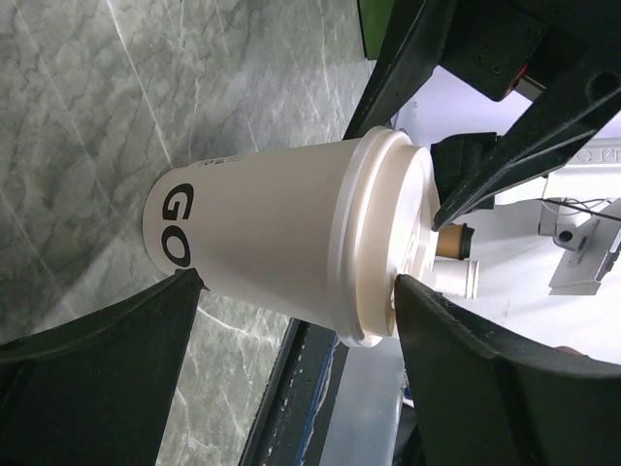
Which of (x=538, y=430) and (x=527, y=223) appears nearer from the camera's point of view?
(x=538, y=430)

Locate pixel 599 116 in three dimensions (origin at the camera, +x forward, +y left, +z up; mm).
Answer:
(153, -118, 49)

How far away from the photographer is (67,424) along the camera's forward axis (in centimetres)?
7.1

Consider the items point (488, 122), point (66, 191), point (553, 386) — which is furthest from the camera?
point (488, 122)

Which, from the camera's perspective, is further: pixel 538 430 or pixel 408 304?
pixel 408 304

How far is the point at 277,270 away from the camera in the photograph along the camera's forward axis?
0.457 ft

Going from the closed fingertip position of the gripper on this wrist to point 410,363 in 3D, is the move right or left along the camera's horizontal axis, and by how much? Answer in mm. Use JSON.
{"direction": "right", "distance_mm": 39}

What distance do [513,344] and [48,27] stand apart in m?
0.180

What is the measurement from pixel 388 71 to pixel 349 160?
0.060 meters

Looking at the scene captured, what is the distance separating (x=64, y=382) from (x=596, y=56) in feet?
0.576

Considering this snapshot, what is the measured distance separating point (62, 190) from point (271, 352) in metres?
0.199

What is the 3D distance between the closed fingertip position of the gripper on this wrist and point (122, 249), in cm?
8.3

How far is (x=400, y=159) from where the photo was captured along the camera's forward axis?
0.442 feet

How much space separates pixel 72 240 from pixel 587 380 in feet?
0.547

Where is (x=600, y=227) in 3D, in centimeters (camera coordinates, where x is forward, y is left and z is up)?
(70.1, -54.3, 1.4)

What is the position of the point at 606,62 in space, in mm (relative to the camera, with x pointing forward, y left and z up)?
(125, -99, 57)

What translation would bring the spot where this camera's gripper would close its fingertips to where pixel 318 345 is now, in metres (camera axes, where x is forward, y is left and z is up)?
(0.227, -0.015, -0.091)

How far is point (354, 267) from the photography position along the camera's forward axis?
12.2 centimetres

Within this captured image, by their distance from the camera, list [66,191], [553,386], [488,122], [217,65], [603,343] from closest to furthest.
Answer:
[553,386] → [66,191] → [217,65] → [488,122] → [603,343]

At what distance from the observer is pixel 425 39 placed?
0.555ft

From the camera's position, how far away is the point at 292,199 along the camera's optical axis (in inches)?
5.35

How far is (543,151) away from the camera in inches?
6.32

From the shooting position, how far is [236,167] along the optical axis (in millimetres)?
163

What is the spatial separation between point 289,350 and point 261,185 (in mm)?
223

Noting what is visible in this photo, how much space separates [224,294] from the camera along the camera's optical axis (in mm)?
174

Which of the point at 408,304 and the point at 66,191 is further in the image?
the point at 66,191

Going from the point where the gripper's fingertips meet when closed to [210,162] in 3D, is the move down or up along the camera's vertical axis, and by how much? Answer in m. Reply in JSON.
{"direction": "up", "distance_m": 0.053}
